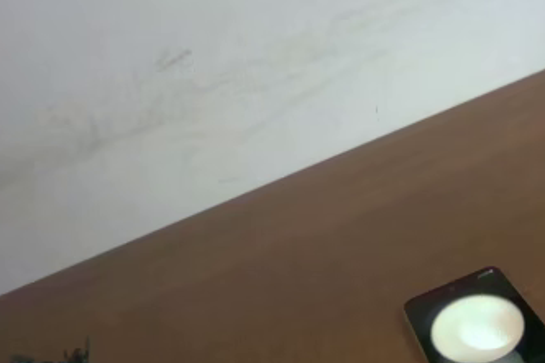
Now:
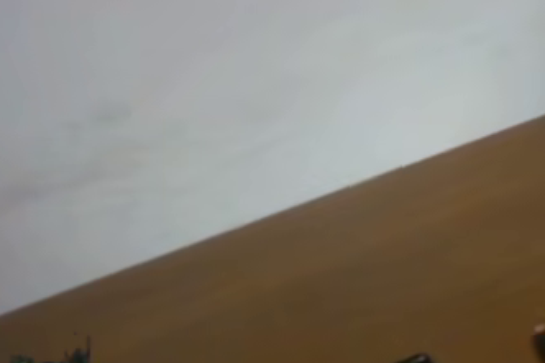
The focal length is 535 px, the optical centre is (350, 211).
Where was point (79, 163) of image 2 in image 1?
[151, 109]
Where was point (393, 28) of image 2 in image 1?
out of view
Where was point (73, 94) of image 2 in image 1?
[140, 40]
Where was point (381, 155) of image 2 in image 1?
[449, 88]
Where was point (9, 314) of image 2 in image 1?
[97, 258]
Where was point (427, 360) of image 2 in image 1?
[496, 272]
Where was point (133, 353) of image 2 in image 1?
[206, 284]
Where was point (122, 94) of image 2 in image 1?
[186, 37]
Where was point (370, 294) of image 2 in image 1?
[437, 218]
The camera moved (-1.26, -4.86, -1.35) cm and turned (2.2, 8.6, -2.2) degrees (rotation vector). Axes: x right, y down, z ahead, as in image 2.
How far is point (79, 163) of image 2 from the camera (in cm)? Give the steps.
Match in image 1: (151, 109)
Lens distortion: small
With the camera's turn undone = (151, 109) rotated by (-2.2, -8.6, 2.2) degrees = (59, 114)
Disparity in y = 114 − 163 = -49 px
Pixels from centre = 114 − 211 = -97 px
Depth = (focal length × move down − pixels from centre × move ahead) ÷ disparity = (535 × (-4.86) − (-97) × (-1.35)) ÷ (-49) = (-2600.1 − 130.95) ÷ (-49) = -2731.05 ÷ (-49) = 55.7 cm
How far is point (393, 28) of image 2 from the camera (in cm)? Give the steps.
Match in image 1: out of view, so can't triangulate
Depth ≈ 59.8 cm
